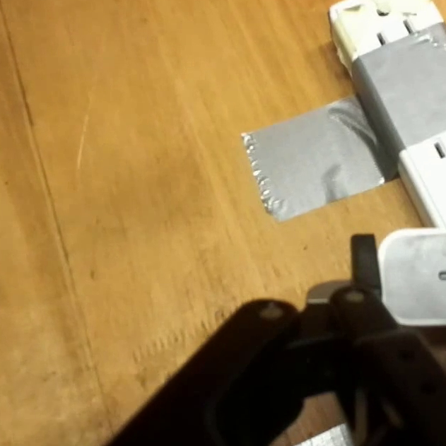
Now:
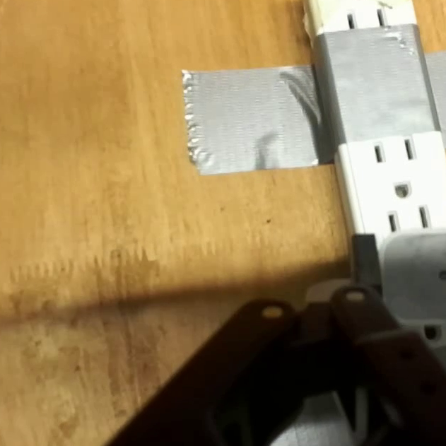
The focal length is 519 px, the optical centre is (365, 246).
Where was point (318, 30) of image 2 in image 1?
[353, 56]
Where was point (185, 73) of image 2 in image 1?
[244, 135]
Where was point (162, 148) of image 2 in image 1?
[239, 207]
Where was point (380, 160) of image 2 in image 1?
[443, 155]
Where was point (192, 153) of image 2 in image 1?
[267, 204]
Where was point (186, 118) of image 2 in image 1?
[255, 174]
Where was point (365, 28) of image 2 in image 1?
[396, 40]
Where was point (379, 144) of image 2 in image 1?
[438, 141]
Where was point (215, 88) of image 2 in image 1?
[273, 141]
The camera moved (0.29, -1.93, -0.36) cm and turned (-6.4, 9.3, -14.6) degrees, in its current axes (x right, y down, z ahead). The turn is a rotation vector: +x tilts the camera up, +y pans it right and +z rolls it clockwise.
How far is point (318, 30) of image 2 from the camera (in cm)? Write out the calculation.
Match in image 1: (353, 56)
Lens distortion: small
Corrected for the turn = (353, 56) rotated by (6.4, -9.3, 14.6) degrees = (325, -22)
Disparity in y = -22 - 30 = -52 px
Pixels from centre = -22 - 246 = -268 px
Depth = (focal length * move down - pixels from centre * move ahead) / disparity = (519 * (-1.93) - (-268) * (-0.36)) / (-52) = (-1001.67 - 96.48) / (-52) = -1098.15 / (-52) = 21.1 cm
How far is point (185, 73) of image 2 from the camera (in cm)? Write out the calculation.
Match in image 1: (244, 135)
Lens distortion: small
Corrected for the turn = (244, 135) rotated by (6.4, -9.3, 14.6) degrees = (189, 25)
Disparity in y = 25 - 73 = -48 px
Pixels from centre = 25 - 246 = -221 px
Depth = (focal length * move down - pixels from centre * move ahead) / disparity = (519 * (-1.93) - (-221) * (-0.36)) / (-48) = (-1001.67 - 79.56) / (-48) = -1081.23 / (-48) = 22.5 cm
